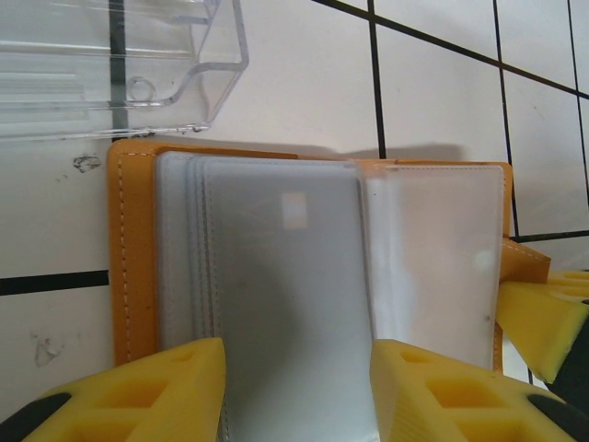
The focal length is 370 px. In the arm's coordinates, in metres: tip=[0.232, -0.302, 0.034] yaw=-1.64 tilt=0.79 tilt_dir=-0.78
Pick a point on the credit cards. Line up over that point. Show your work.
Credit cards: at (277, 276)
Spot straight below the gripper: (275, 347)
Error right in the picture ≈ 0.001 m
Error up in the picture ≈ 0.020 m
Picture right, in the arm's axes = (cos(yaw), sin(yaw)) = (cos(-1.64), sin(-1.64)) = (-0.069, -0.998)
Picture up, in the arm's axes = (-sin(yaw), cos(yaw)) = (0.998, -0.069)
Move = error right × picture right + error up × picture up = 0.001 × (-0.069, -0.998) + 0.020 × (0.998, -0.069) = (0.020, -0.002) m
Target = tip + move = (0.232, -0.302) + (0.020, -0.002) = (0.252, -0.304) m
Length of the move = √(0.020² + (-0.002)²) = 0.02010 m
Lined up before the move (within 0.02 m)? 0.02010 ≥ 0.02, so no
